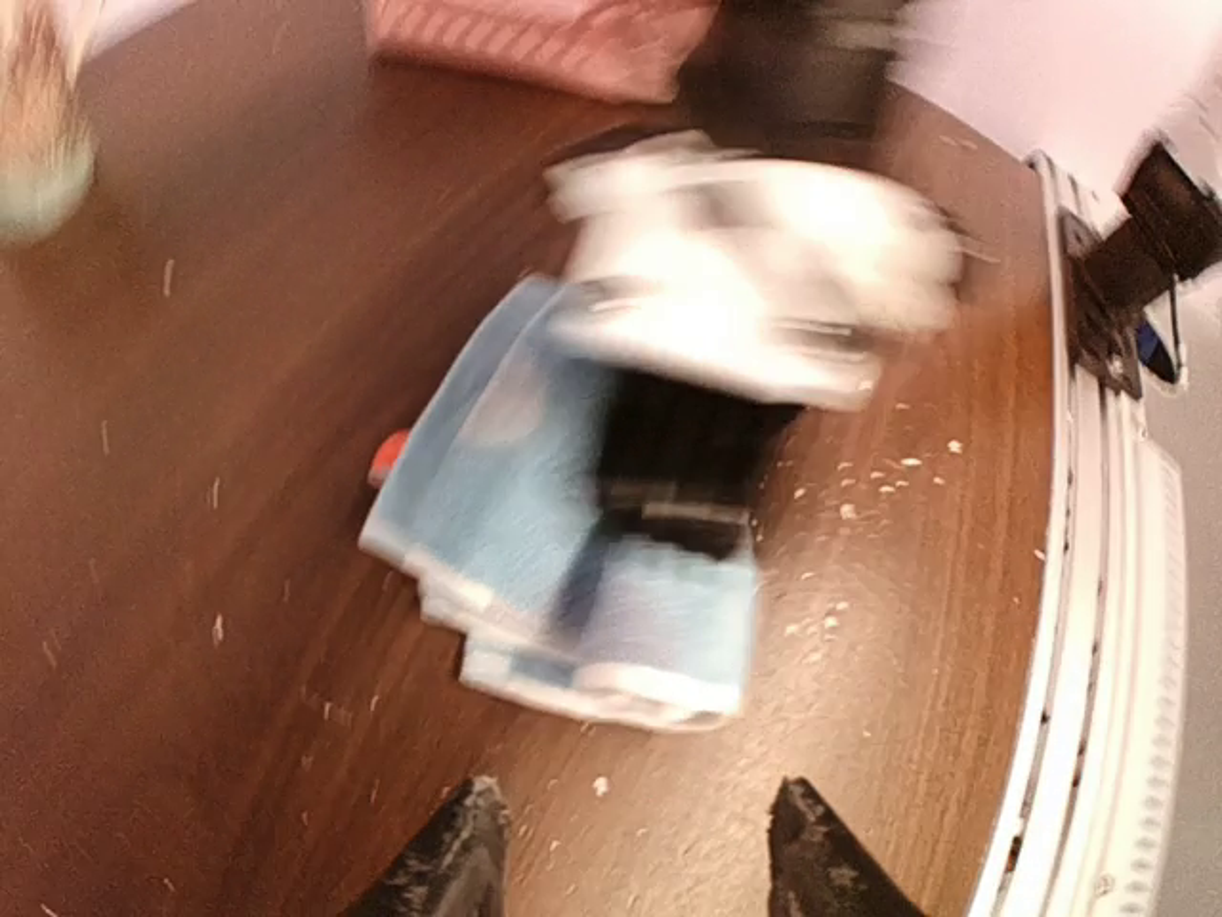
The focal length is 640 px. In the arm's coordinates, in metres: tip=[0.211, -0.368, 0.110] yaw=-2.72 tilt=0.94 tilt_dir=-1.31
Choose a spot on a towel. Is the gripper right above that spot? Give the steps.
Towel: pixel (592, 621)
Where the gripper would land: (565, 804)
Offset right in the image ≈ 0.002 m
Offset up in the image ≈ 0.051 m
Image right, in the arm's axes = (cos(yaw), sin(yaw)) = (cos(-2.72), sin(-2.72)) = (-0.912, -0.409)
Image up, in the arm's axes = (-sin(yaw), cos(yaw)) = (0.409, -0.912)
Move = offset right × image right + offset up × image up = 0.002 × (-0.912, -0.409) + 0.051 × (0.409, -0.912) = (0.019, -0.047) m
Goal = tip + move = (0.211, -0.368) + (0.019, -0.047) = (0.230, -0.415) m
Length of the move = √(0.019² + (-0.047)²) = 0.051 m
Lined up (within 0.02 m)? 0.051 ≥ 0.02, so no
